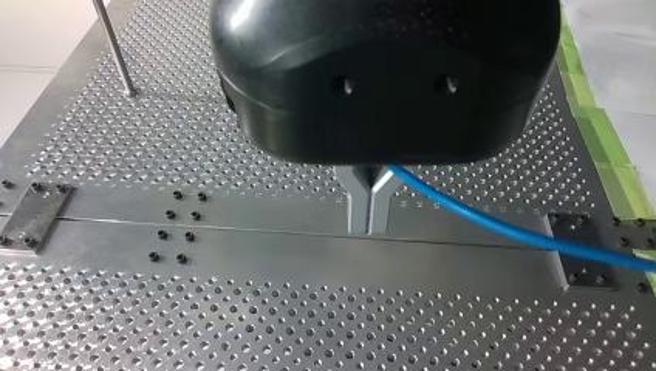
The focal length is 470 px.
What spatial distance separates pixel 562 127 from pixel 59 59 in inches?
71.17

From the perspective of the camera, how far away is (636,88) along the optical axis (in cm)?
74.1

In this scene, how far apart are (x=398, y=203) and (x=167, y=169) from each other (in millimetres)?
298

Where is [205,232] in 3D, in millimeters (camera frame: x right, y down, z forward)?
(-148, 37, 542)

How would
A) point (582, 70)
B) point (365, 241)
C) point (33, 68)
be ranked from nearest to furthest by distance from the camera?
1. point (365, 241)
2. point (582, 70)
3. point (33, 68)

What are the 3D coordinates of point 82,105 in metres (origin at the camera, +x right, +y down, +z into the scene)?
(-0.363, -0.137, 0.684)

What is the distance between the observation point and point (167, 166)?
1.998ft

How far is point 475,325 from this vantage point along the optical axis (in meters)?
0.475

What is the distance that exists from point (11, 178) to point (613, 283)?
0.718 metres

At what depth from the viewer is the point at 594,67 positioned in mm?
777

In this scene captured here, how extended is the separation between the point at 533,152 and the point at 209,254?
0.443 meters

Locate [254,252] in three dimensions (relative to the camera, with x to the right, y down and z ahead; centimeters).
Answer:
(-8.8, 5.9, 52.5)

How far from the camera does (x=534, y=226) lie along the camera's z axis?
21.94 inches

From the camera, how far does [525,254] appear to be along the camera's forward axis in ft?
1.746

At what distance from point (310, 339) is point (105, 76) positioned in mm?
536

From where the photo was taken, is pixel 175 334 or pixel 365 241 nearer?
pixel 175 334

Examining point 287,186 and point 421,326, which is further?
point 287,186

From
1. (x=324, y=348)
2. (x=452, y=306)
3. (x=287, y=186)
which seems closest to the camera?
(x=324, y=348)

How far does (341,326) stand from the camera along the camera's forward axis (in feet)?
1.552

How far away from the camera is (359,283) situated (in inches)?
19.80

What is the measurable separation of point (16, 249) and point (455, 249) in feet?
1.596

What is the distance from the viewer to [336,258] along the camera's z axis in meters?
0.523
